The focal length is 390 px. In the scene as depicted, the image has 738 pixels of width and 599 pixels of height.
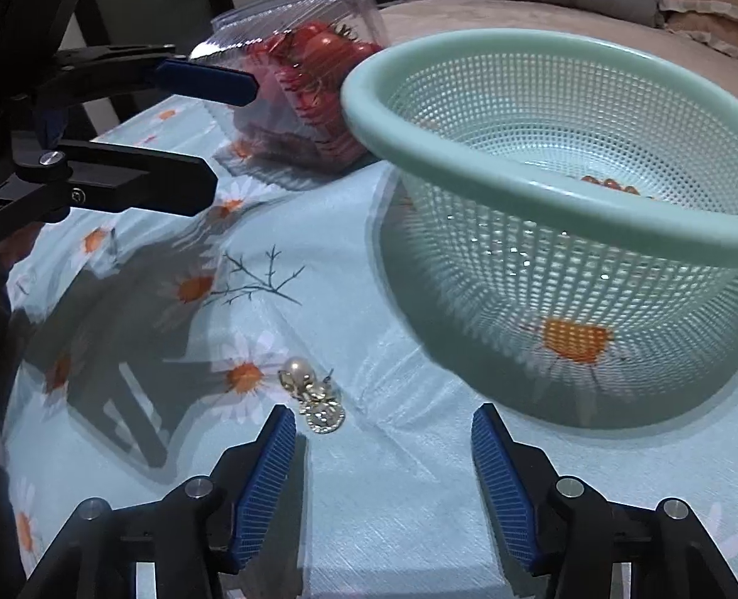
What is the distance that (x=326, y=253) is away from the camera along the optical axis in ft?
0.61

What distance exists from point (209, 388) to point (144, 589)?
0.289 feet

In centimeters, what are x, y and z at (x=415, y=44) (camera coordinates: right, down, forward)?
(2.4, -13.7, 17.4)

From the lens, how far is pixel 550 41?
0.597 ft

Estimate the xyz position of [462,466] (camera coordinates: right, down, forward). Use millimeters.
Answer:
(30, 54, 114)

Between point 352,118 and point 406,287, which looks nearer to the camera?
point 352,118

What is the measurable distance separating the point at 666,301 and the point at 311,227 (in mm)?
168

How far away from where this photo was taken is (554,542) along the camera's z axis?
6.0 centimetres

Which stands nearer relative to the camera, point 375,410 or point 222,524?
point 222,524

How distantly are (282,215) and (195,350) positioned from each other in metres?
0.09

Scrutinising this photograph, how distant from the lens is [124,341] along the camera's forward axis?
6.72 inches

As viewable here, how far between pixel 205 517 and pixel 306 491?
0.174 ft

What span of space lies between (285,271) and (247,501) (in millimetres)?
125

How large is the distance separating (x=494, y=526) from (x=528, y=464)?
32 mm

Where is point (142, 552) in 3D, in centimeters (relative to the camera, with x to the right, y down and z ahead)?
(-5.0, 5.5, 6.0)

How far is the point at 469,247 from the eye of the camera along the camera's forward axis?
5.00 inches

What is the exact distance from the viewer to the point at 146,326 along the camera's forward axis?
0.17m

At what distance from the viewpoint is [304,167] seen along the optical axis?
251 millimetres

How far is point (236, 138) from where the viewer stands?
29.7 centimetres

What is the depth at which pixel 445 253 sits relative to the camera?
6.47 inches

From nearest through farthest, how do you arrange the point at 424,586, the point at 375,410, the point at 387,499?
1. the point at 424,586
2. the point at 387,499
3. the point at 375,410

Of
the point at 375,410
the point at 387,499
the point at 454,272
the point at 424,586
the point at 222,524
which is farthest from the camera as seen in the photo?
the point at 454,272

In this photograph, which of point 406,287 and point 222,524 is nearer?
point 222,524
